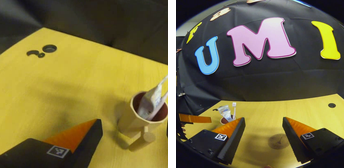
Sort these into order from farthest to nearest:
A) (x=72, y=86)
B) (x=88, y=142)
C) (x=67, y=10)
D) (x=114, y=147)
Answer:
(x=67, y=10), (x=72, y=86), (x=114, y=147), (x=88, y=142)

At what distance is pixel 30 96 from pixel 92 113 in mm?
156

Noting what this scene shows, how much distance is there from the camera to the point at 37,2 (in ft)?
1.34

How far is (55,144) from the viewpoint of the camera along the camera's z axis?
10.3cm

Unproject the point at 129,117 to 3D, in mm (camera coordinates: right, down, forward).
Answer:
(71, 65, 207)

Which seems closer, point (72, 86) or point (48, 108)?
point (48, 108)

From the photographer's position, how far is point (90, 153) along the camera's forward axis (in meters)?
0.12

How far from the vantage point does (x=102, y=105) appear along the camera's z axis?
30.9 centimetres

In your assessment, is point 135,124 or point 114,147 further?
point 114,147

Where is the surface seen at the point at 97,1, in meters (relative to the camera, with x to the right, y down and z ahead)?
(0.020, -0.284, 0.332)

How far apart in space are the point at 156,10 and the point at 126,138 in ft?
1.31

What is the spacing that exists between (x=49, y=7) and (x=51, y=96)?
359 mm

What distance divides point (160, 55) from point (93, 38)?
0.27m

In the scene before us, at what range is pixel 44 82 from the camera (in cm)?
34.2

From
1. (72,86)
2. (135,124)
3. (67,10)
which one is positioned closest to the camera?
(135,124)

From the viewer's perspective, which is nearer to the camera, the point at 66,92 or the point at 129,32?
the point at 66,92

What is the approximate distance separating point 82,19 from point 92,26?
4.8cm

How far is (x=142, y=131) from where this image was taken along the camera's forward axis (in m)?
0.18

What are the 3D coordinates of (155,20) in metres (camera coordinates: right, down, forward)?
(0.205, -0.219, 0.310)

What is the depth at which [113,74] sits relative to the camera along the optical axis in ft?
1.26

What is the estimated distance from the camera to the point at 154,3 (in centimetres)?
26.7

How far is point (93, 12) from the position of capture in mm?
375

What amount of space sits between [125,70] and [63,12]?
32.3 cm
